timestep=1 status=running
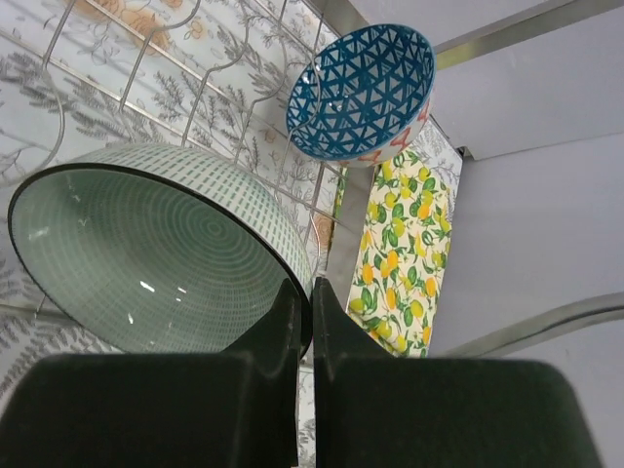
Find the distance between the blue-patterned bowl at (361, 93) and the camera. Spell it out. Thirty-three centimetres
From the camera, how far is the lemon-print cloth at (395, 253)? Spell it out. Forty-four centimetres
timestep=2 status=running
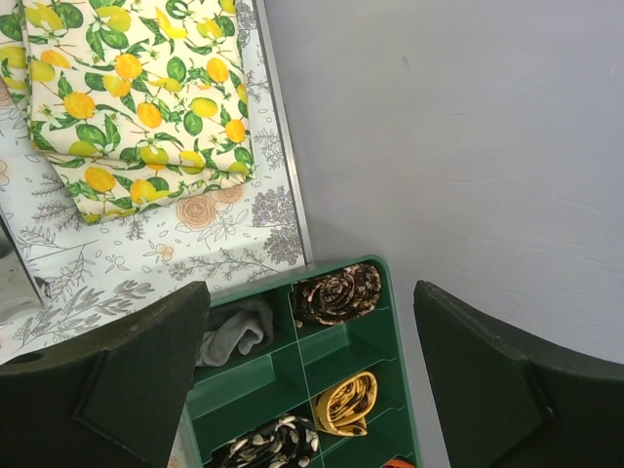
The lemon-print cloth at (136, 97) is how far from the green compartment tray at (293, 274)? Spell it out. Twenty-one centimetres
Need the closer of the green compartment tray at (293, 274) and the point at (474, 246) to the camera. The point at (474, 246)
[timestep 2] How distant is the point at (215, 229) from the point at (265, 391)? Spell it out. Eighteen centimetres
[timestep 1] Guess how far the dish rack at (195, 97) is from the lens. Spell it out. Twenty-nine centimetres
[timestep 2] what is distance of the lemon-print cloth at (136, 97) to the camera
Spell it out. Thirty-three centimetres
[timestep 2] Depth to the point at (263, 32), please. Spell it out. Forty-four centimetres
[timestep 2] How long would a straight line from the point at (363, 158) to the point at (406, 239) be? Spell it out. Ten centimetres
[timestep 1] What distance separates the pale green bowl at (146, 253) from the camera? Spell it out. Seventeen centimetres
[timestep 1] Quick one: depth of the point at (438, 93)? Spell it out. Fifty-five centimetres
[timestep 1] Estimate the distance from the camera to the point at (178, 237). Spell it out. Seventeen centimetres
